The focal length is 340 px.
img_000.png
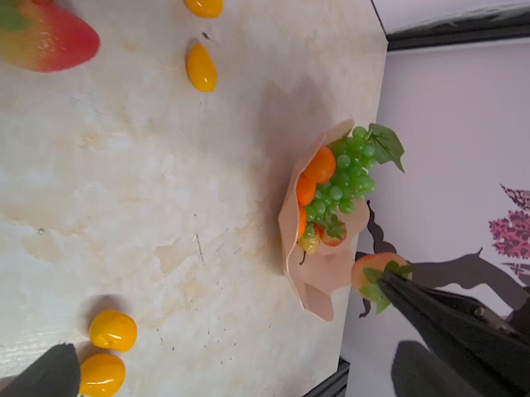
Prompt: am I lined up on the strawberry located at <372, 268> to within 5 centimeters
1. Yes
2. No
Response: 2

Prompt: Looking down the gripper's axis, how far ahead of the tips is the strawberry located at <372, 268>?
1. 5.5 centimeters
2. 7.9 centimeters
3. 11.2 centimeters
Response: 3

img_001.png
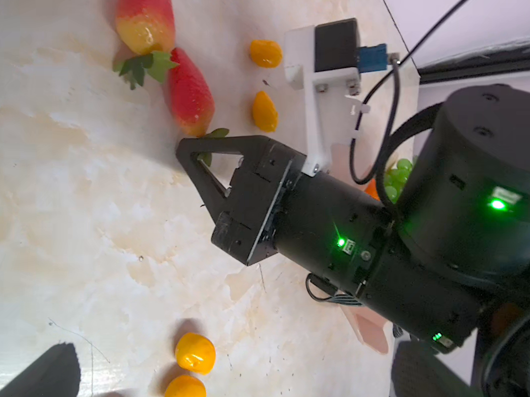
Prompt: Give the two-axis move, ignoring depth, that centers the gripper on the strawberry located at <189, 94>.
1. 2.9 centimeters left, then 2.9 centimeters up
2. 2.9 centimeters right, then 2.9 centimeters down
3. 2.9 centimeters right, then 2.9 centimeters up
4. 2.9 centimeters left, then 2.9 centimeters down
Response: 1

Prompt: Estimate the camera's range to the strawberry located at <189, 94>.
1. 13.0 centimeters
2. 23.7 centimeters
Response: 2

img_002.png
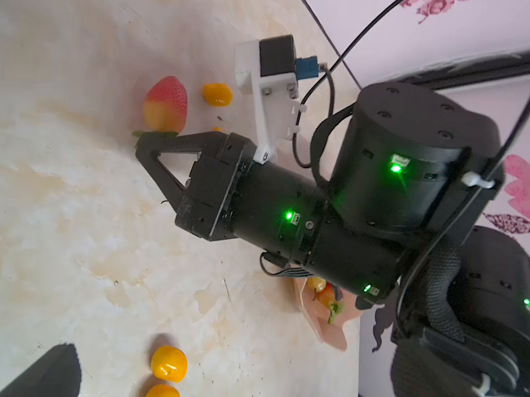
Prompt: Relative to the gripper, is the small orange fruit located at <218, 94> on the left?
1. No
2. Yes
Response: 2

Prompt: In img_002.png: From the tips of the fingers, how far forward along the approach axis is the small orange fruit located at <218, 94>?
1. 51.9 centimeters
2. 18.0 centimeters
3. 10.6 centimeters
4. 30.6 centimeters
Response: 4

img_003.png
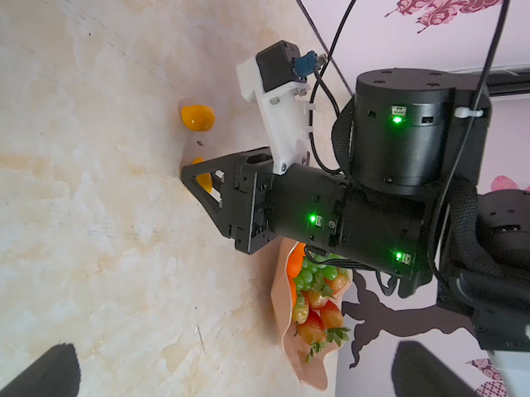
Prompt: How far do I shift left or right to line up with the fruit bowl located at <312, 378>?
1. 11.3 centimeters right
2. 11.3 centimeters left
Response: 1

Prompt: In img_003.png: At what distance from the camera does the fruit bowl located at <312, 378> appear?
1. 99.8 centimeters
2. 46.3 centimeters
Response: 2

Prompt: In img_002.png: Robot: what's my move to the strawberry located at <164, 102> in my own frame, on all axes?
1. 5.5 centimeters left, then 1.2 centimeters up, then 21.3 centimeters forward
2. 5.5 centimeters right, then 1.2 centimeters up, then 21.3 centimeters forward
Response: 1

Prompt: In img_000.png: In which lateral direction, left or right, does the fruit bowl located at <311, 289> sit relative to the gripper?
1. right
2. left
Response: 1

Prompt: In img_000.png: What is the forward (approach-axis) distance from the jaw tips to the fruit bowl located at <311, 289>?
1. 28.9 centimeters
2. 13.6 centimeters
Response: 1

